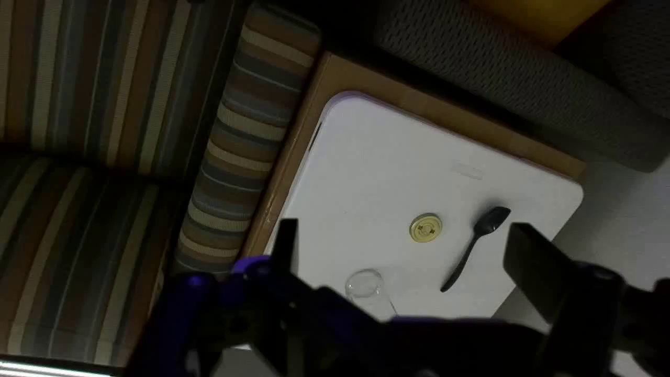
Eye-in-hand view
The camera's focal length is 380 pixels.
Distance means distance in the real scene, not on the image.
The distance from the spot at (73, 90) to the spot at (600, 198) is 128.2 centimeters.
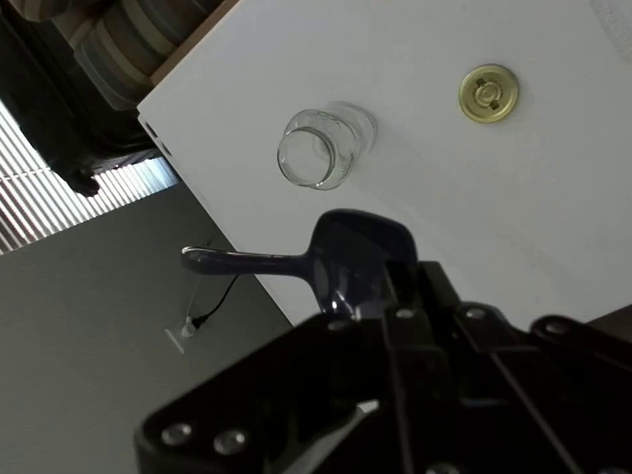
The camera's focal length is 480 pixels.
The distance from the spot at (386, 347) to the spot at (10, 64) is 121.9 centimeters.
